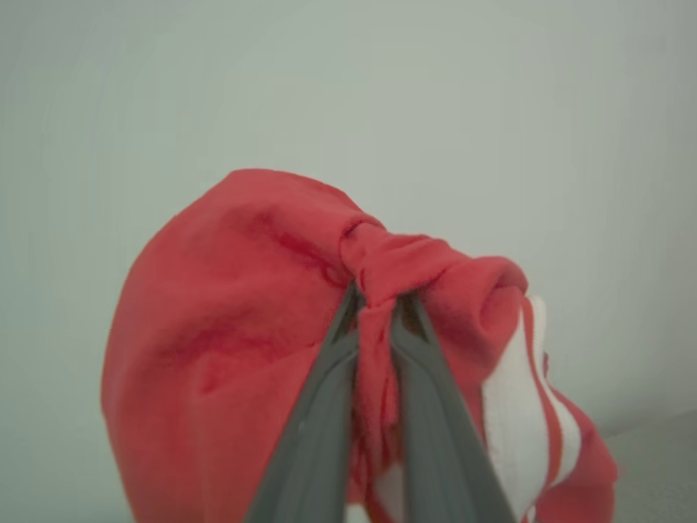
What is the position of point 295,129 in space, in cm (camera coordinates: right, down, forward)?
(-5.8, -14.6, 41.9)

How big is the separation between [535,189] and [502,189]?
52 mm

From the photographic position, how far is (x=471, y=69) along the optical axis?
17.47 inches

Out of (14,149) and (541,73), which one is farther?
(541,73)

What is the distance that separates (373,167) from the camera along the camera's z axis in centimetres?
44.3

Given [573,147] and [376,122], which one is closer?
[376,122]

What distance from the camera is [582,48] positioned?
46.6cm

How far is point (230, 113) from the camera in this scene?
40.3 cm

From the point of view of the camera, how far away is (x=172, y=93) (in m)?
0.389

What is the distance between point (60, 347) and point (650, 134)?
82.2cm

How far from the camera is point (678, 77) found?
0.505 meters

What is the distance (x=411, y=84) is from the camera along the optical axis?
1.423 feet

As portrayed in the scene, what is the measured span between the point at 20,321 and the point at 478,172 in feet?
1.814

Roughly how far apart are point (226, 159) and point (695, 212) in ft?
2.372

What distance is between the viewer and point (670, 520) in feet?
1.064

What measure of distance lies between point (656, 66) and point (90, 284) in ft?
2.573

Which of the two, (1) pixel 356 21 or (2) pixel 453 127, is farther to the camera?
(2) pixel 453 127

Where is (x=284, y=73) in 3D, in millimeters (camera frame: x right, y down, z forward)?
(-67, -201, 406)

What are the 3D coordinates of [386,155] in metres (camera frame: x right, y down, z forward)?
(0.045, -0.126, 0.443)

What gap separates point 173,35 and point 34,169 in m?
0.192

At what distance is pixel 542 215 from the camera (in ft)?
1.651
